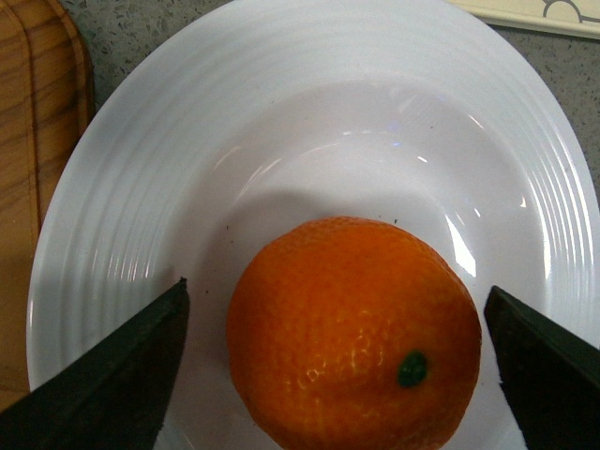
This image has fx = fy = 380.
I want to know how far the wooden board is from the camera. I need it in cm. A rough figure will do. Return JSON.
Answer: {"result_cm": 11}
How far back from the lens is the plate at x=121, y=187 (cm)? A rough figure will do. Return JSON.
Answer: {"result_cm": 10}
Which has the larger distance to the camera, the spot at x=299, y=129 or the orange at x=352, y=333? Return JSON.
Answer: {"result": "spot at x=299, y=129"}
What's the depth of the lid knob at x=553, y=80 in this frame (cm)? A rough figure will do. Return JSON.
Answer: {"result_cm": null}
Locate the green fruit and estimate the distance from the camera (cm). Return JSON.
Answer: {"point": null, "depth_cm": null}
How far off is the spot at x=517, y=338 from whoever took this picture (cm)? A rough figure will do. Return JSON.
Answer: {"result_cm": 9}
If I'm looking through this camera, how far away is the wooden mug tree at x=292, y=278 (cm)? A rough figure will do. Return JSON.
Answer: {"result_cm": null}
